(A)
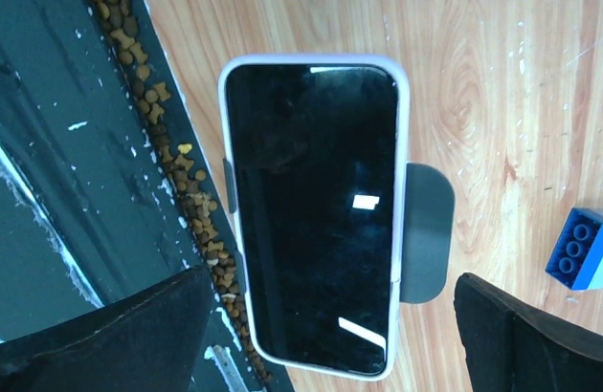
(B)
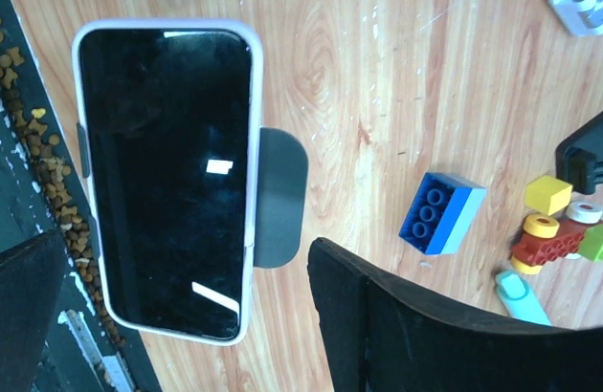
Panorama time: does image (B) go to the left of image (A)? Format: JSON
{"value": "no"}
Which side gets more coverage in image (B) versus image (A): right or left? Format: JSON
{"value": "right"}
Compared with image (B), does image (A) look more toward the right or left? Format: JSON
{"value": "left"}
